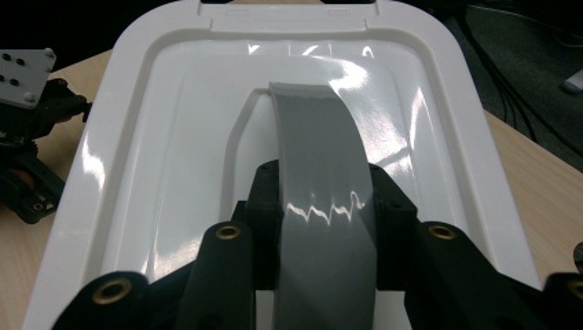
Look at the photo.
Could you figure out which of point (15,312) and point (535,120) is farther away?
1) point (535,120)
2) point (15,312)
1)

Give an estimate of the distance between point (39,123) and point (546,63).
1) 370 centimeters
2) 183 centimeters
2)

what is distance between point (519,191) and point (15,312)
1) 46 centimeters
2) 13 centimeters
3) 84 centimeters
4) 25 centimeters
1)

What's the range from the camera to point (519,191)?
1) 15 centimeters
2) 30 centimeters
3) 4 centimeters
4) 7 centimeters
2)

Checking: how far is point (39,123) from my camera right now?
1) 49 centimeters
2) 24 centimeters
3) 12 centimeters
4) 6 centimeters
2)

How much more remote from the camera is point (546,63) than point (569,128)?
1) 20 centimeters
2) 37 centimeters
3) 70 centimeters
1)

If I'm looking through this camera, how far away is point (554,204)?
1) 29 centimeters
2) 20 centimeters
1)

